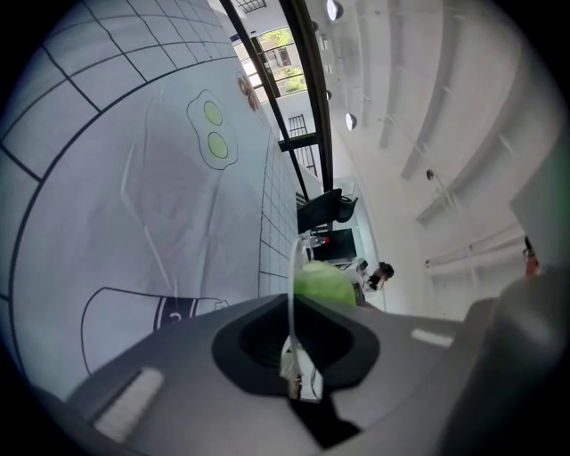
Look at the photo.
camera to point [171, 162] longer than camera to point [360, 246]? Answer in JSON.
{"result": false}
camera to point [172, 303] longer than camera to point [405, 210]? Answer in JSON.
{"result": false}
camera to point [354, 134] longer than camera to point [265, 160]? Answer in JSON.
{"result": true}
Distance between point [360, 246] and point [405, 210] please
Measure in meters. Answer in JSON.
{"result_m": 1.90}
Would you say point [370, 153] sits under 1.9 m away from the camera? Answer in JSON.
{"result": false}
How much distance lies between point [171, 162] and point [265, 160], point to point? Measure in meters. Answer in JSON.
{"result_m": 0.32}
